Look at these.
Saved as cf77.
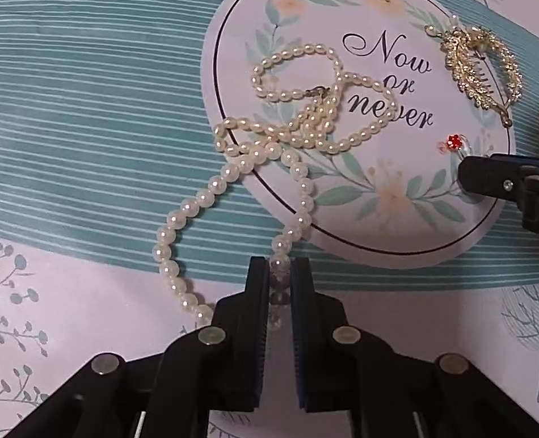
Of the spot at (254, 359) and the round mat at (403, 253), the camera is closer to the spot at (254, 359).
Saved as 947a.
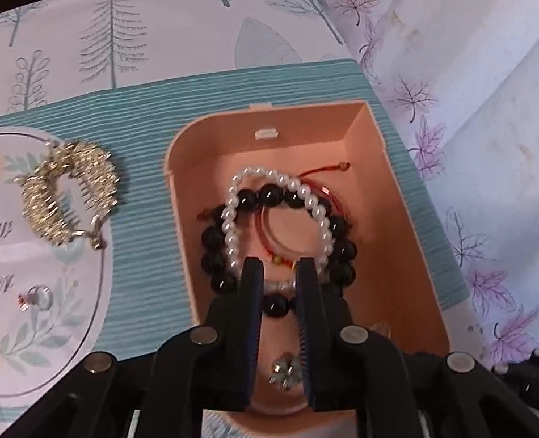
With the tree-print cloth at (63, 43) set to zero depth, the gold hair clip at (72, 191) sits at -1.5 in.
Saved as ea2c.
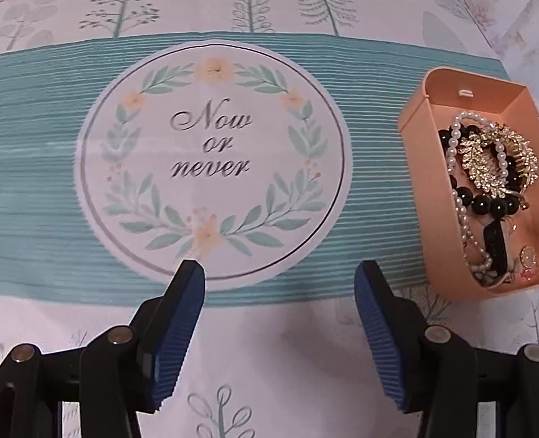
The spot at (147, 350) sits 3.0 in from the camera.
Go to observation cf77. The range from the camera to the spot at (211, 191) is 5.7 in.
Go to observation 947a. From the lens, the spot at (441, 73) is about 15.8 in away.
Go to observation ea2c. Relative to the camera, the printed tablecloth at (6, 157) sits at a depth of 8.6 in.
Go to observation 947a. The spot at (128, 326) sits 7.5 in from the camera.
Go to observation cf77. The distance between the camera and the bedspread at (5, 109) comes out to 5.1 in.
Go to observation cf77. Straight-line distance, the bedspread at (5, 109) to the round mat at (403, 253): 8.2 in.
